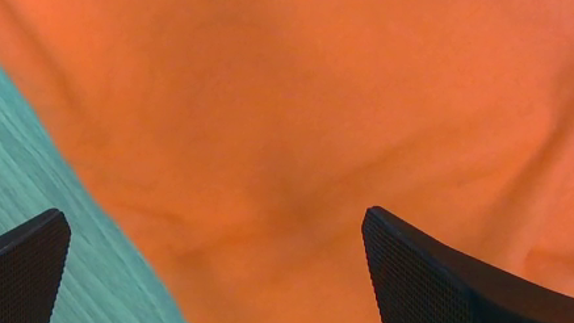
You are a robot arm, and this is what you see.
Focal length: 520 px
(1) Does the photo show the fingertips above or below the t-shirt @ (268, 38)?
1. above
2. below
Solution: 2
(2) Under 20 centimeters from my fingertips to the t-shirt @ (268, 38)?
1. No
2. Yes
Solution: 2
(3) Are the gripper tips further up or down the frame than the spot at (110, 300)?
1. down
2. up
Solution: 2
